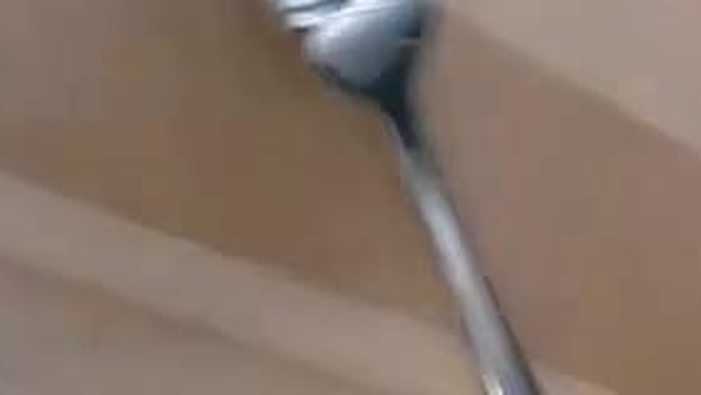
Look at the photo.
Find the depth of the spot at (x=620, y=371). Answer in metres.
0.158 m.
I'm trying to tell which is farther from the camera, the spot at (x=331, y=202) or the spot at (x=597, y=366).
The spot at (x=597, y=366).
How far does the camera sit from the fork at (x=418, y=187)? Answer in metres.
0.137 m.
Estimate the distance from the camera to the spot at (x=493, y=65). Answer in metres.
0.136 m.
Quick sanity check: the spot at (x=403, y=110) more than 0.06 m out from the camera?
Yes.
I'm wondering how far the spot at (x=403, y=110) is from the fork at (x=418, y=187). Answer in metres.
0.014 m.
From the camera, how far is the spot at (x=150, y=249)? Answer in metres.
0.127 m.
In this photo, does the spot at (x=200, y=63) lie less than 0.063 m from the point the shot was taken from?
No.
